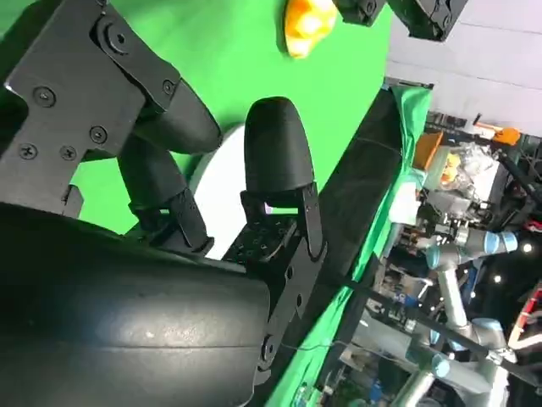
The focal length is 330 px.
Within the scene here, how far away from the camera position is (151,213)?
0.462 ft

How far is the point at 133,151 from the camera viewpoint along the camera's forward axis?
0.432ft
